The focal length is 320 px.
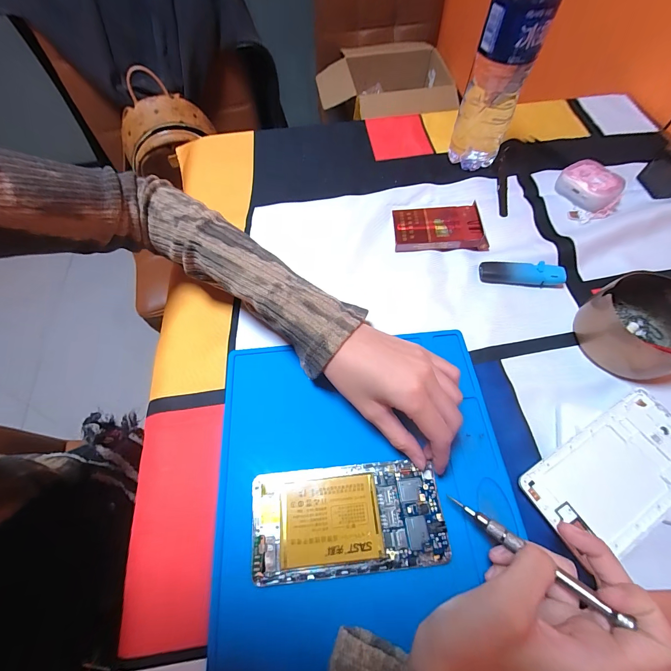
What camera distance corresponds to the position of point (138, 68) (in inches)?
23.36

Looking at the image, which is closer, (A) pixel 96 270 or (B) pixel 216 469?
(B) pixel 216 469

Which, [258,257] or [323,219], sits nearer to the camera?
[258,257]

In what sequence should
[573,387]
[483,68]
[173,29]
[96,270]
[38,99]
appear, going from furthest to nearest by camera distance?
[38,99] → [96,270] → [173,29] → [483,68] → [573,387]

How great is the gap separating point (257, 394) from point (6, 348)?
1353mm

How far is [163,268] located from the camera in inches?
28.15

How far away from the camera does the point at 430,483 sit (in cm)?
24.6

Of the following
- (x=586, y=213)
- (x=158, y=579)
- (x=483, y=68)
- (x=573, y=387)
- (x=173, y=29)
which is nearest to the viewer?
(x=158, y=579)

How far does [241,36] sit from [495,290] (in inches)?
31.35

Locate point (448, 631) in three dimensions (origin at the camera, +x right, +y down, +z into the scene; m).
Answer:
(0.061, 0.159, 0.171)

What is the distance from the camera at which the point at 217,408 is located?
0.950ft

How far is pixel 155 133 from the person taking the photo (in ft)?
1.943

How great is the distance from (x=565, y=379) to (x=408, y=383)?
0.177m

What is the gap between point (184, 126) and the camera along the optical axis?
24.23 inches

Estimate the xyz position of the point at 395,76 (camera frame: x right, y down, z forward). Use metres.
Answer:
(0.192, -0.833, 1.023)

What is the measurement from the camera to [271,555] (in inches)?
8.99

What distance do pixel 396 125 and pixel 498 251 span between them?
0.281 meters

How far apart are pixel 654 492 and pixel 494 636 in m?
0.179

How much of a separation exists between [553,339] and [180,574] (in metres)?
0.378

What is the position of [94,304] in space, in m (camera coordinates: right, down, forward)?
(-0.882, -0.112, 1.165)

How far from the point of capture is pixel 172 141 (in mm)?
594

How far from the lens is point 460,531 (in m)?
0.238

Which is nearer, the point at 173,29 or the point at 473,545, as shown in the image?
the point at 473,545
